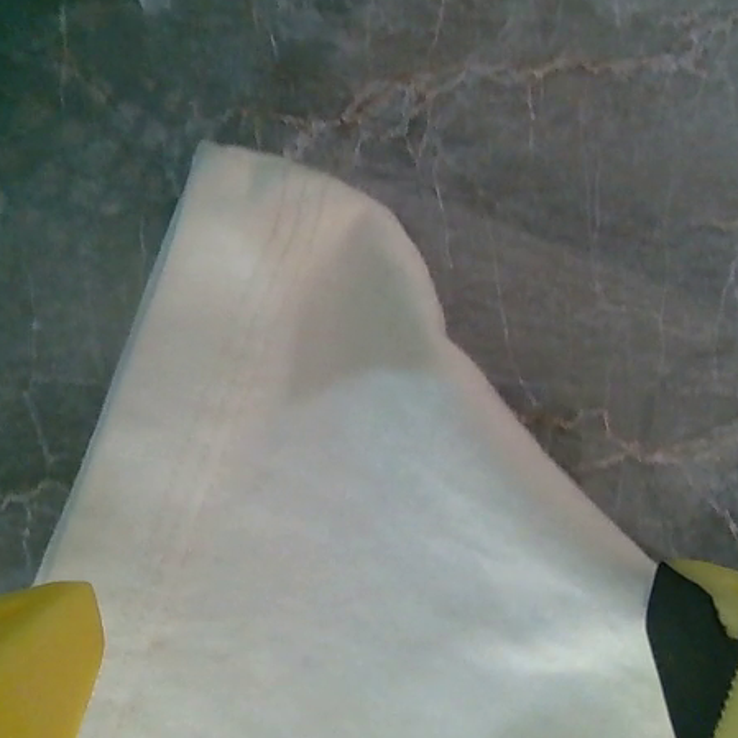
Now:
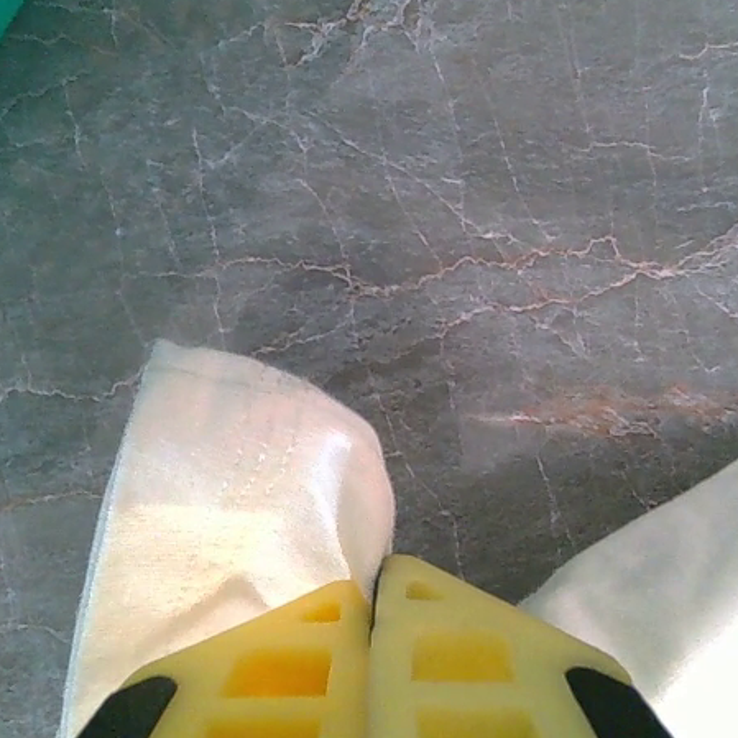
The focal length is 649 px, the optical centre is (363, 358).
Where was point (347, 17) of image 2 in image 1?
[342, 118]
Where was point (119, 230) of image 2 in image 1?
[35, 324]
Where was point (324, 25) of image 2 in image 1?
[314, 123]
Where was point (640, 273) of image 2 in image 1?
[628, 455]
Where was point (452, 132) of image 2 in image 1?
[444, 269]
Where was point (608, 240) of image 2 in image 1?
[600, 414]
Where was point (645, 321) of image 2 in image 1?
[626, 507]
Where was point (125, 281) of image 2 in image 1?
[36, 383]
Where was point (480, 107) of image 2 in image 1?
[480, 245]
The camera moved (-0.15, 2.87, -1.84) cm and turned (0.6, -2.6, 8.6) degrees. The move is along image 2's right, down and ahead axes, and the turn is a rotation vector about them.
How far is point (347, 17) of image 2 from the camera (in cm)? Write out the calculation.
Match in image 1: (342, 118)
Lens distortion: small
Corrected for the turn = (342, 118) rotated by (-0.6, 2.6, -8.6) degrees = (336, 130)
Shift in y = 130 - 17 = 113 px
Pixels from centre = 130 - 358 = -228 px
Depth = (focal length * move down - pixels from centre * move ahead) / shift = (649 * 2.87 - (-228) * (-1.84)) / 113 = (1862.63 - 419.52) / 113 = 1443.11 / 113 = 12.8 cm
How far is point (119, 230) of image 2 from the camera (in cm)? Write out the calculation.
Match in image 1: (35, 324)
Lens distortion: small
Corrected for the turn = (35, 324) rotated by (-0.6, 2.6, -8.6) degrees = (70, 378)
Shift in y = 378 - 230 = 148 px
Pixels from centre = 378 - 358 = 20 px
Depth = (focal length * move down - pixels from centre * move ahead) / shift = (649 * 2.87 - 20 * (-1.84)) / 148 = (1862.63 - (-36.8)) / 148 = 1899.43 / 148 = 12.8 cm
